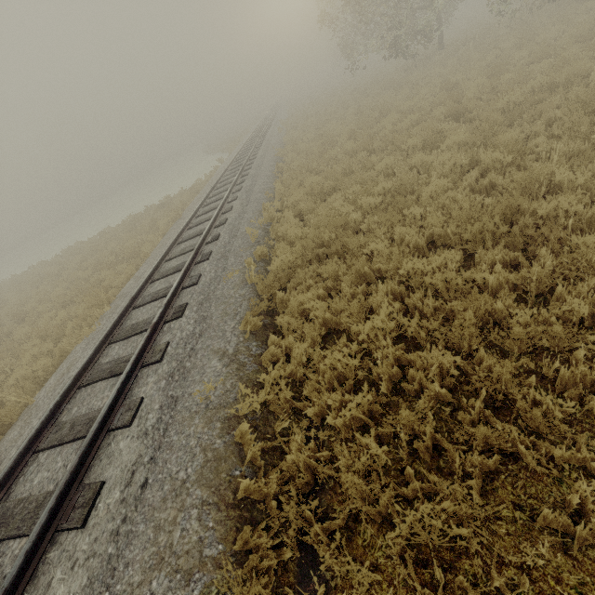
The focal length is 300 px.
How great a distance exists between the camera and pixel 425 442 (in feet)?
9.87

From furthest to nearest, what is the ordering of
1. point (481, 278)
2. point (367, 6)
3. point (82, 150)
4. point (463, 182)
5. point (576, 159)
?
point (82, 150), point (367, 6), point (463, 182), point (576, 159), point (481, 278)

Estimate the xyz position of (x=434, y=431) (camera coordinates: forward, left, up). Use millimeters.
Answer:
(3307, -1524, -1493)

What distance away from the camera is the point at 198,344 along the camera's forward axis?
558 centimetres

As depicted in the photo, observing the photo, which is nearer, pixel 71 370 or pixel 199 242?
pixel 71 370

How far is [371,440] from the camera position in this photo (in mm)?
2990

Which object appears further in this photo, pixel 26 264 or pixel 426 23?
pixel 26 264

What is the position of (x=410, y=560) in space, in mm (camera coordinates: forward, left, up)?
(2510, -953, -2216)

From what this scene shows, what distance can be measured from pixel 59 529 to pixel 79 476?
0.58m

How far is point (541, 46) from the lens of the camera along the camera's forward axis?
431 inches

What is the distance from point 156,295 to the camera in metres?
7.74

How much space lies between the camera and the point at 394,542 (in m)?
2.75

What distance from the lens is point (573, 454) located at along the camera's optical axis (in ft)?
8.86

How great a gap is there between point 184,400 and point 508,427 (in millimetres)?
4132

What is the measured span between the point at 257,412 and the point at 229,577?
1.78 m

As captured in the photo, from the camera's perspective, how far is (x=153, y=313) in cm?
707

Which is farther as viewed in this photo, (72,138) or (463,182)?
(72,138)

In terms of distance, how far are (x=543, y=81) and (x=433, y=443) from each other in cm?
1077

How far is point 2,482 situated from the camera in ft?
14.4

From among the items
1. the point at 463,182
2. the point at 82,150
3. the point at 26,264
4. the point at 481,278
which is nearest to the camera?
the point at 481,278
